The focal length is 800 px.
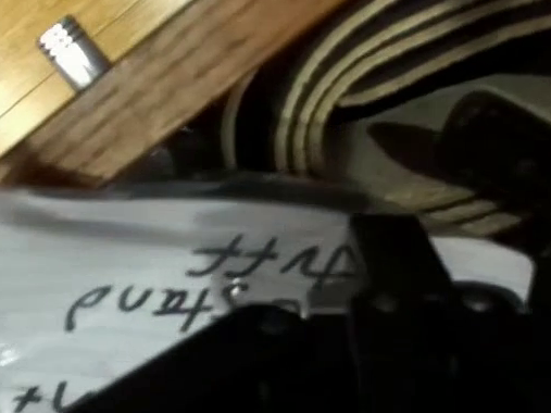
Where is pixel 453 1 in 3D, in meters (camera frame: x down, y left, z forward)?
(-0.048, -0.041, 0.185)

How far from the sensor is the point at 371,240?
0.155 m

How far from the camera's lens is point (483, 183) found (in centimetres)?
19.8

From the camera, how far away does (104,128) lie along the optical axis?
5.65 inches

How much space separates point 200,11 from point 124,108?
0.072ft

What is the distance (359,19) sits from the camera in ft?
0.589

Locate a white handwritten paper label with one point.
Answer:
(9,298)

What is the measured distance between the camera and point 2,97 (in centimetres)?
116.4

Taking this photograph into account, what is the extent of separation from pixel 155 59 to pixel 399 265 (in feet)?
0.187

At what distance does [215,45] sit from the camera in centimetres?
14.0

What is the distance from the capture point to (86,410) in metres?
0.102

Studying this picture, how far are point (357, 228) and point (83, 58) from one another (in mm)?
80

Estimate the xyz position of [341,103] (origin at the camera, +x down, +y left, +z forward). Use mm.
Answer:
(-26, -16, 198)

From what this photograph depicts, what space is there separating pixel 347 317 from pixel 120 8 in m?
1.064

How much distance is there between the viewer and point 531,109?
176 millimetres
